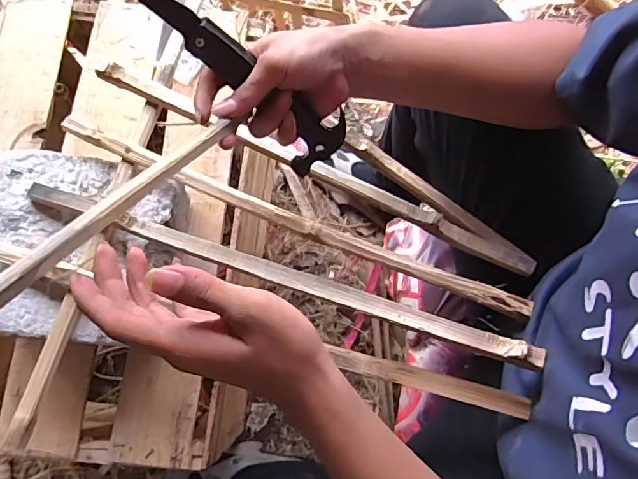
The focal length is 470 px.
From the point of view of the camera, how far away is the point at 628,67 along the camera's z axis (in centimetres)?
33.7

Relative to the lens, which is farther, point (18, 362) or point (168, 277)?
point (18, 362)

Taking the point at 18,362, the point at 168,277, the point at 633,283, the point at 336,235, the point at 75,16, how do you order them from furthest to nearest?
the point at 75,16, the point at 18,362, the point at 336,235, the point at 633,283, the point at 168,277

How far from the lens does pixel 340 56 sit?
0.382 metres

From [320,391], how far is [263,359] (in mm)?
40

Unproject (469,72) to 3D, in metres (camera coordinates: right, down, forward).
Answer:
(0.130, -0.144, 0.403)

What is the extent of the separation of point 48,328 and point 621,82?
0.545 meters

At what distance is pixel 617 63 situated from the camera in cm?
34.9

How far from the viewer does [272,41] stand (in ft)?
1.224

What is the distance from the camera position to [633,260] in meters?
0.279

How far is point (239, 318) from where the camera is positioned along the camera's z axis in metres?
0.255

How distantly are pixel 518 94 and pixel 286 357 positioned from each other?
311mm

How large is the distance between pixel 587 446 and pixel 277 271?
0.267 m

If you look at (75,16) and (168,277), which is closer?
(168,277)

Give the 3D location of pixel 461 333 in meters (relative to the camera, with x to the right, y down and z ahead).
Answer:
(0.122, 0.080, 0.396)

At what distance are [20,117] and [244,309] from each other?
1.749 ft

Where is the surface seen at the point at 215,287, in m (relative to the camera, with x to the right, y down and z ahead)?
(-0.057, 0.026, 0.254)

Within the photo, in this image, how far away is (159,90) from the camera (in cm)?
50.2

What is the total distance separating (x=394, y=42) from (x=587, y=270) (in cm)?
23.5

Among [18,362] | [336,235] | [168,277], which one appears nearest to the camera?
[168,277]

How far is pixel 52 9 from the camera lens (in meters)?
0.642

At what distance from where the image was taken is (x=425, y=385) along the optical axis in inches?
16.38

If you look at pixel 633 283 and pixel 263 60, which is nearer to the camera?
pixel 633 283
